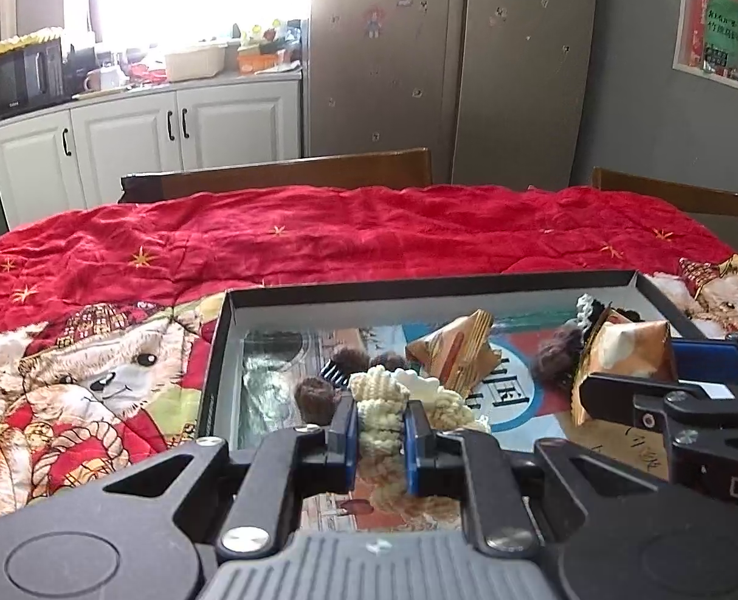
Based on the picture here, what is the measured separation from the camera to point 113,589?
44 mm

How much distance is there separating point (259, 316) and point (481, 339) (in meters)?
0.142

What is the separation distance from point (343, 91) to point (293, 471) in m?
1.280

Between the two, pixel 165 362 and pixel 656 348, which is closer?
pixel 656 348

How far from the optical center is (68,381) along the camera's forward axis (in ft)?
0.844

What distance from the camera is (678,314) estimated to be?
0.279m

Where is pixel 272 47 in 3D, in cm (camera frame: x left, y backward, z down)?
(37.4, -151.7, -96.5)

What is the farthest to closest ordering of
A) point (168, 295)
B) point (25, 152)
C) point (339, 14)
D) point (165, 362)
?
point (25, 152) > point (339, 14) > point (168, 295) > point (165, 362)

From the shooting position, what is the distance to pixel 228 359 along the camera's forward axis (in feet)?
0.844

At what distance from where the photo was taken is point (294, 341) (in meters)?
0.290

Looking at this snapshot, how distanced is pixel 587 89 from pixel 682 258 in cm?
123.2

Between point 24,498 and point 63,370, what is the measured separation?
0.351 feet

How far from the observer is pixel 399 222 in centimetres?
45.9

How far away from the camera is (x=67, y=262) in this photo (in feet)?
1.204

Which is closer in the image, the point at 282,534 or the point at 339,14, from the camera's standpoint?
the point at 282,534

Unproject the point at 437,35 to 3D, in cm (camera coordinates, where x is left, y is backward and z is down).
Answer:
(-19.3, -113.7, -76.3)

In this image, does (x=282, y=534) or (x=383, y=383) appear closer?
(x=282, y=534)

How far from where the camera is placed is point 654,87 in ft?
3.442

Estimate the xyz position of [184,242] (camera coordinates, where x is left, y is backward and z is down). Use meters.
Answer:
(0.174, -0.400, -0.054)

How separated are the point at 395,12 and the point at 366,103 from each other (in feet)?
0.944

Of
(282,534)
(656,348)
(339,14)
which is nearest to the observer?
(282,534)

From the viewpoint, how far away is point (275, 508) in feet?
0.225

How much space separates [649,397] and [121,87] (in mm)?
1803
